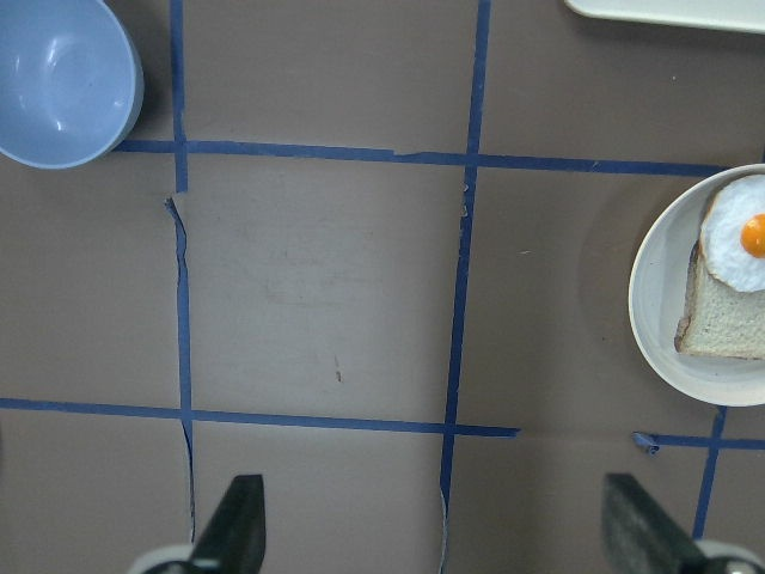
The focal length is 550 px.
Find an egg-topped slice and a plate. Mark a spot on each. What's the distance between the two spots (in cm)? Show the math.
Egg-topped slice: at (734, 221), depth ≈ 43.4 cm
Plate: at (718, 382), depth ≈ 48.1 cm
Gap in the image plane ≈ 13.5 cm
Depth gap = 48.1 − 43.4 = 4.7 cm
Total distance = √(gap in the image plane² + depth gap²) = √(13.5² + 4.7²) = 14.3 cm
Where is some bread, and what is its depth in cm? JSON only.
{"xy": [721, 323], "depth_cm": 46.0}
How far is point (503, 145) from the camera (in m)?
0.456
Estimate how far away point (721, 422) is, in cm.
50.0
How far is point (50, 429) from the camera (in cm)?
52.0
